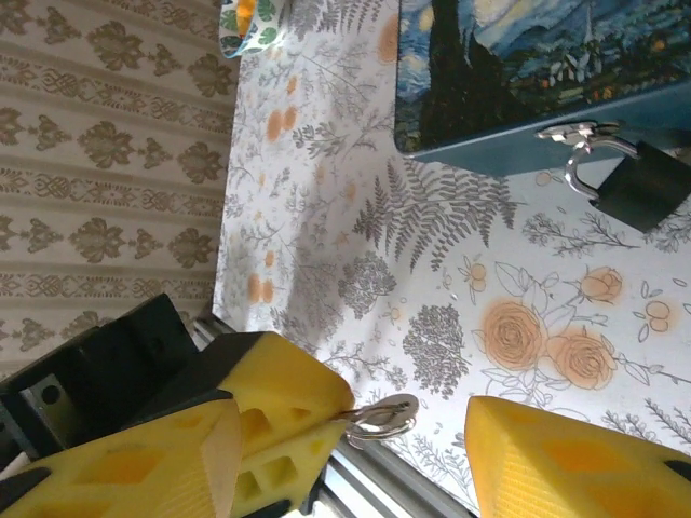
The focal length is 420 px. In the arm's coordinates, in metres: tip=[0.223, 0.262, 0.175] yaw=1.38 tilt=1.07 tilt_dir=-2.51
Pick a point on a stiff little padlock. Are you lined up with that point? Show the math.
Stiff little padlock: pixel (645, 185)
Spot straight below the gripper: (644, 374)
Offset right in the image: about 0.018 m
Offset up in the image: about 0.079 m
Image right, in the arm's axes = (cos(yaw), sin(yaw)) = (cos(1.38), sin(1.38)) = (0.190, 0.982)
Image up, in the arm's axes = (-sin(yaw), cos(yaw)) = (-0.982, 0.190)
Move = offset right * image right + offset up * image up = 0.018 * (0.190, 0.982) + 0.079 * (-0.982, 0.190) = (-0.074, 0.033) m
Goal = tip + move = (0.223, 0.262) + (-0.074, 0.033) = (0.149, 0.295) m
Length of the move = sqrt((-0.074)^2 + 0.033^2) = 0.081 m
Lined up (within 0.02 m)? 0.081 >= 0.02, so no
